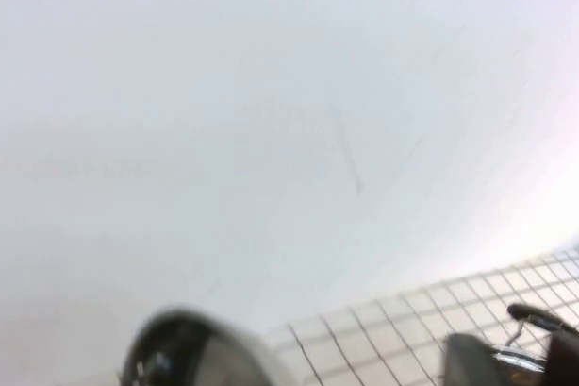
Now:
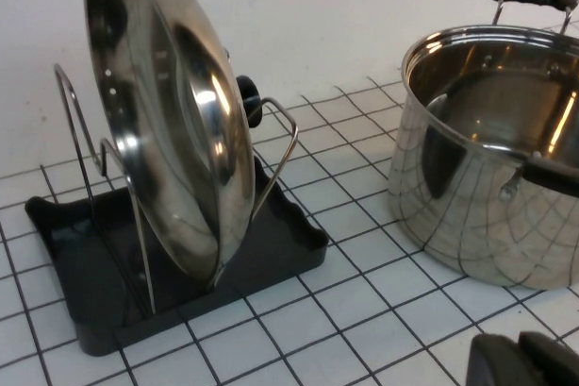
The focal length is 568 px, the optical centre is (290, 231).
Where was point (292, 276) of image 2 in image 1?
out of view
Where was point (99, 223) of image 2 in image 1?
out of view
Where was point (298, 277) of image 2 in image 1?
out of view
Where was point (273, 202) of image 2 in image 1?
out of view
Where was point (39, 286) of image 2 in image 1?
out of view
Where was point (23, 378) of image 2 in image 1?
out of view
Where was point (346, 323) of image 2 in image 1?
out of view
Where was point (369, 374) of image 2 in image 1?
out of view
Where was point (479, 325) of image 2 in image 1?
out of view
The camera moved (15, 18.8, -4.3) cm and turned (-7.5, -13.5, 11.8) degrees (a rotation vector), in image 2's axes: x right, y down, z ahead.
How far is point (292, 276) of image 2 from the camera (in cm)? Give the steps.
Match in image 1: out of view, so can't triangulate
Estimated depth: about 47.5 cm
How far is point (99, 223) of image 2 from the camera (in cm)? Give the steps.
Match in image 1: out of view, so can't triangulate
Estimated depth: about 51.5 cm
